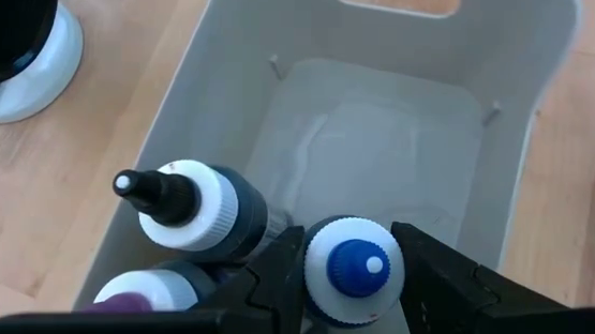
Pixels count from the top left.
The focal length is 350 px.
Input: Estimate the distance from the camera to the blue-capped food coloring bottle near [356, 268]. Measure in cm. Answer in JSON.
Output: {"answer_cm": 8.1}
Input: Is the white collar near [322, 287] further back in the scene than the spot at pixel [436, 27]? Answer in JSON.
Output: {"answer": false}
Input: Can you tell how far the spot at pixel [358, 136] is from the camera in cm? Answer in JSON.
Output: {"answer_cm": 20.1}
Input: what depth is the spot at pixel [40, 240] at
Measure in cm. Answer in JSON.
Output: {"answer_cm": 22.7}
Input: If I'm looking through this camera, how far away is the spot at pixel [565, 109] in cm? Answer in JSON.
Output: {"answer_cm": 18.2}
